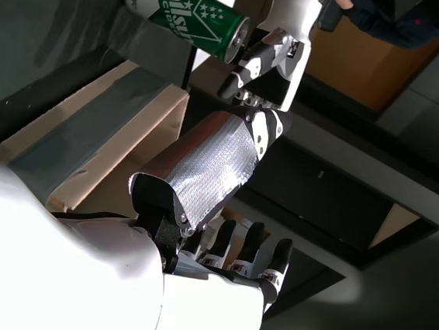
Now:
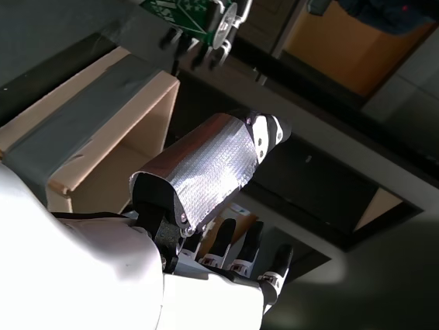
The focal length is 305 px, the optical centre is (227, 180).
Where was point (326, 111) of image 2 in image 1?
[340, 125]
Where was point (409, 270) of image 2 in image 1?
[429, 290]
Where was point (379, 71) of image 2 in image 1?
[392, 85]
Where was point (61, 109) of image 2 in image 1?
[66, 123]
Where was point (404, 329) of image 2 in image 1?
out of view
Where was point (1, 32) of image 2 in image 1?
[2, 43]
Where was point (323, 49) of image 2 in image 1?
[334, 64]
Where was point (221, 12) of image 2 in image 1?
moved
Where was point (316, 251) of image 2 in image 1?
[329, 269]
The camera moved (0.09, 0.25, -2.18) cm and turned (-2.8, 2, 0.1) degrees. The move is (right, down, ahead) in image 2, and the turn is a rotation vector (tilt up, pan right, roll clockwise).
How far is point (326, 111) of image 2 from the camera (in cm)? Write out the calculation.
Same point in image 1: (340, 125)
Lens distortion: small
Corrected for the turn = (340, 125) rotated by (2.8, -2, -0.1) degrees = (329, 110)
Parallax in x = 329 − 326 = 3 px, too small to triangulate
Depth ≈ 74.0 cm
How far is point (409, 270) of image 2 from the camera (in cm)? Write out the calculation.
Same point in image 1: (429, 290)
Lens distortion: small
Corrected for the turn = (429, 290) rotated by (2.8, -2, -0.1) degrees = (411, 271)
Parallax in x = 411 − 409 = 2 px, too small to triangulate
Depth ≈ 257.2 cm
